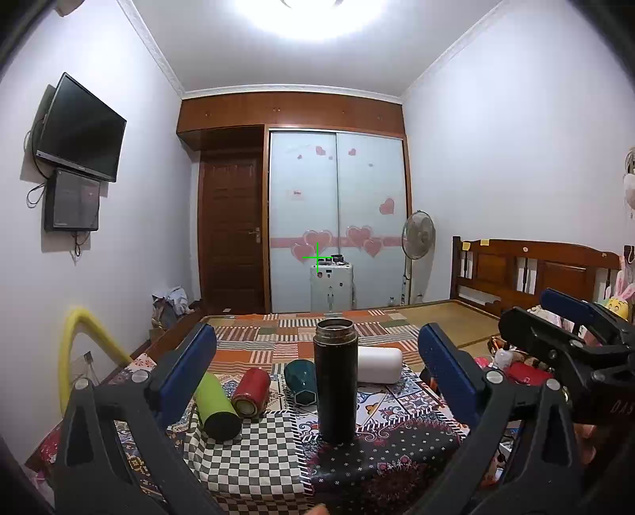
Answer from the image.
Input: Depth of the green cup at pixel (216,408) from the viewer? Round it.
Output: 31 cm
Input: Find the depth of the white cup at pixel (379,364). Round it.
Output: 47 cm
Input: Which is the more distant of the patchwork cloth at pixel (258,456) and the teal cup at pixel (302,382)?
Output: The teal cup
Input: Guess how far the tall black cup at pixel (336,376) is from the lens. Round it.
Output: 30 cm
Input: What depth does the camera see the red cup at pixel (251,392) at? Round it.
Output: 38 cm
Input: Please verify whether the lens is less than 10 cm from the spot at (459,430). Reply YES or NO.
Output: NO
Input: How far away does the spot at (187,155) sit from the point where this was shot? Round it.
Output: 253 cm
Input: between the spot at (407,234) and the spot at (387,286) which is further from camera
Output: The spot at (387,286)
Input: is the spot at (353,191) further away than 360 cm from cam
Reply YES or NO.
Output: NO
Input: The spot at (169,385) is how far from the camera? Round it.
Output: 7 cm
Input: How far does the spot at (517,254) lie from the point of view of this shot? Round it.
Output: 111 cm
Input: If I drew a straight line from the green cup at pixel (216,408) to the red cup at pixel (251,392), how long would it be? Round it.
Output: 8 cm
